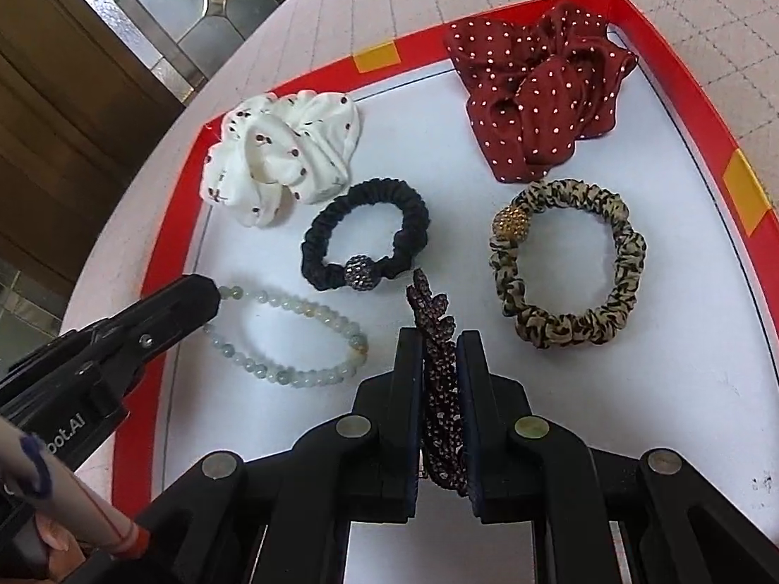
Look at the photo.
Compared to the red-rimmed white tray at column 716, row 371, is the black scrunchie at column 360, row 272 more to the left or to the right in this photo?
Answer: left
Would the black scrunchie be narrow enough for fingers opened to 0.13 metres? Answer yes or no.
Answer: Yes.
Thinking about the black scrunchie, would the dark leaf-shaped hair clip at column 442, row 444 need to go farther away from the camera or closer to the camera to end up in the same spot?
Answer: farther
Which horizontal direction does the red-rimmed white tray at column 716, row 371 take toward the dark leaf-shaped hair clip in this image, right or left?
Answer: left
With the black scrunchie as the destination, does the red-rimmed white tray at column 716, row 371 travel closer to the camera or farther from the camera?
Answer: farther
